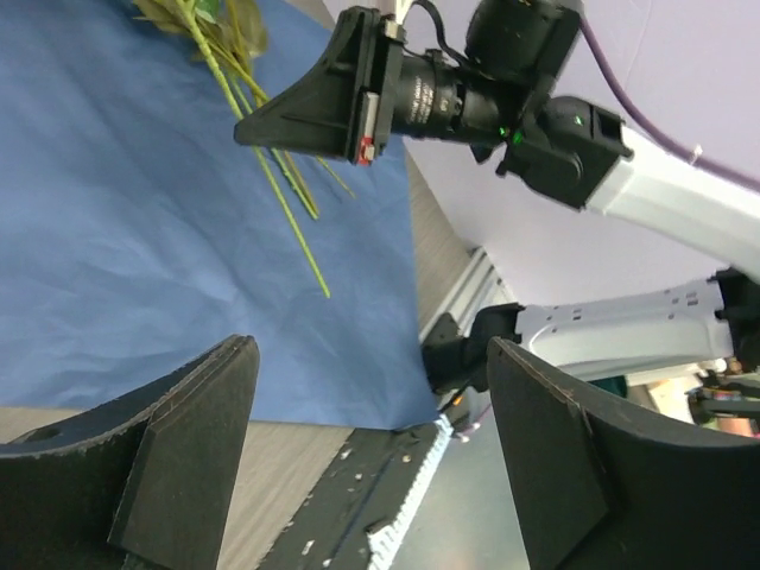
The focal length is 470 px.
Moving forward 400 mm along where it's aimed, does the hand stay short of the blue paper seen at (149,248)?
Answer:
No.
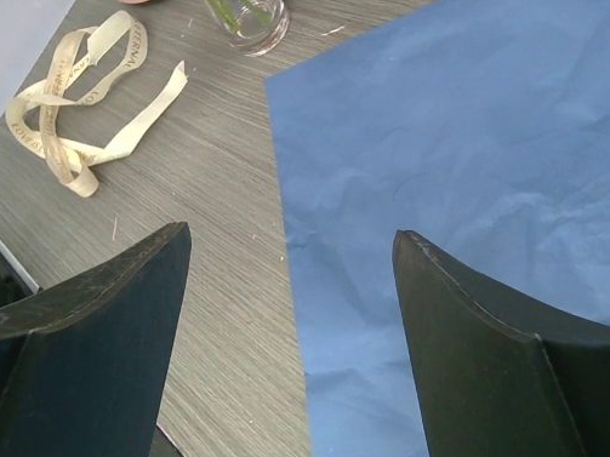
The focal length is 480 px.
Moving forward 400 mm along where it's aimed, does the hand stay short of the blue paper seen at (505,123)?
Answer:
No.
